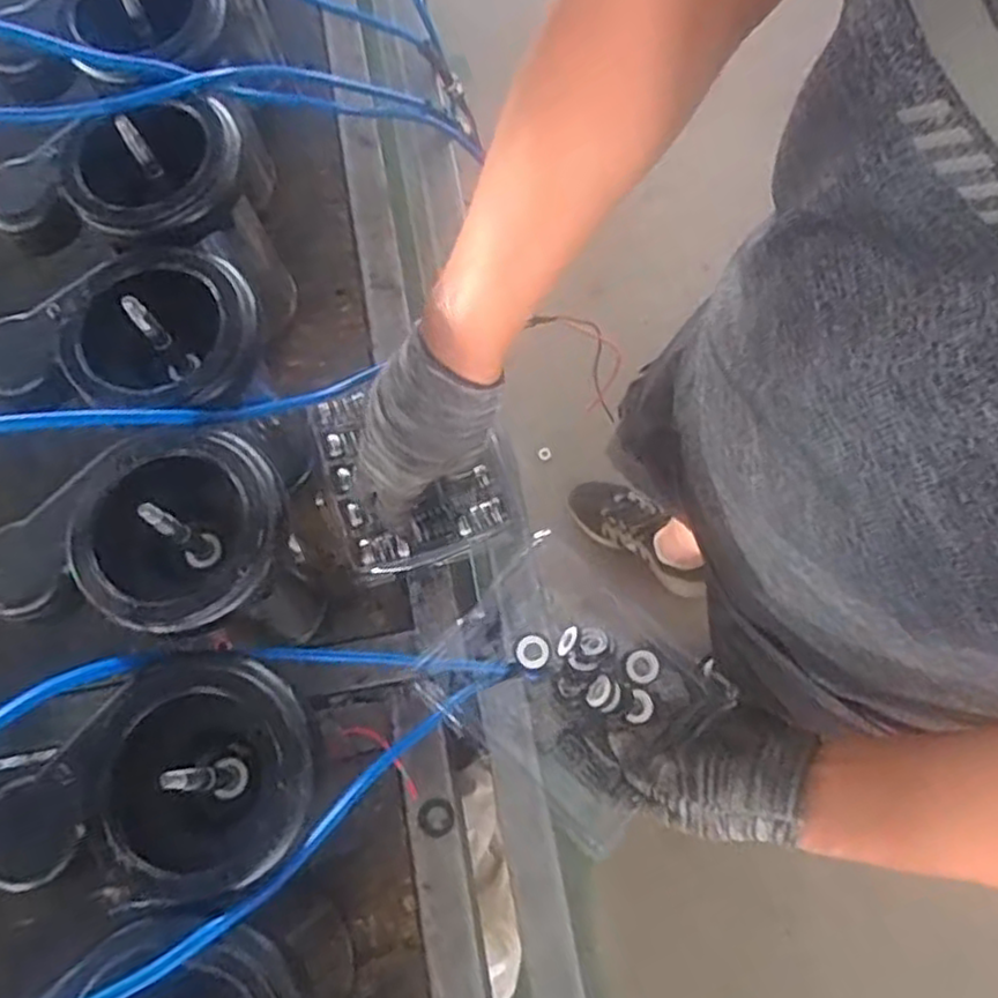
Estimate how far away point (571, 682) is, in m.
0.532
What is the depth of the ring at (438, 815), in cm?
55.9
